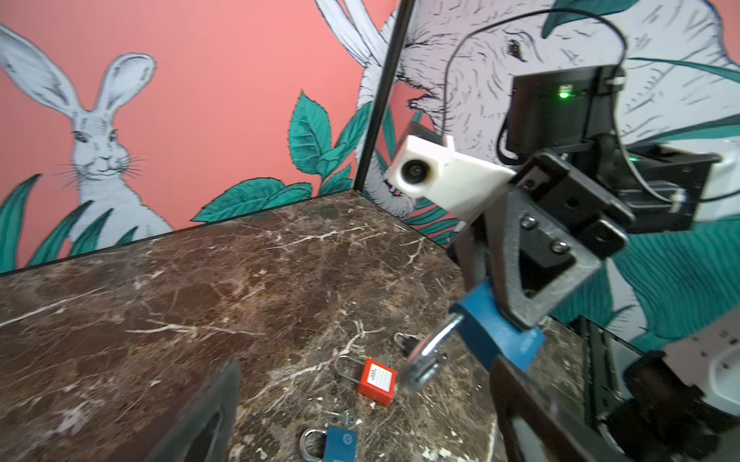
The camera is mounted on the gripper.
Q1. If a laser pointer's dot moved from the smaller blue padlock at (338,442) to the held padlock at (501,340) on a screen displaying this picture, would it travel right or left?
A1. right

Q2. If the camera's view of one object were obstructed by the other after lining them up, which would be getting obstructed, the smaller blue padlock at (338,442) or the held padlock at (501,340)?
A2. the smaller blue padlock

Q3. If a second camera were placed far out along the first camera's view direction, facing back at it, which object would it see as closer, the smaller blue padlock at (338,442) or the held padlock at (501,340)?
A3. the smaller blue padlock

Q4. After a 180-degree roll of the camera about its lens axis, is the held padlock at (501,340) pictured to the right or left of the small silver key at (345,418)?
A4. left

